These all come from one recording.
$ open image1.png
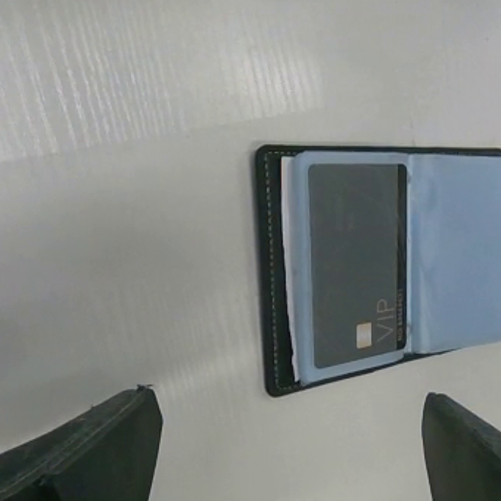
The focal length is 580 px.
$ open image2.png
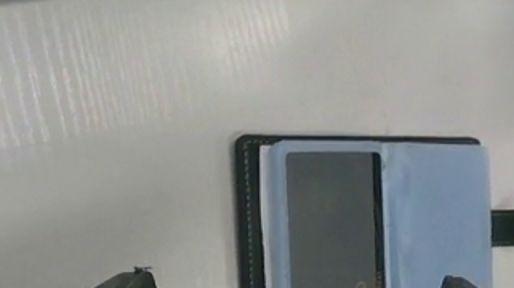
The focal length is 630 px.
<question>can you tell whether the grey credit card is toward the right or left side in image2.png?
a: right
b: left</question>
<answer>a</answer>
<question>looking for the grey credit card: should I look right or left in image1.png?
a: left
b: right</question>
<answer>b</answer>
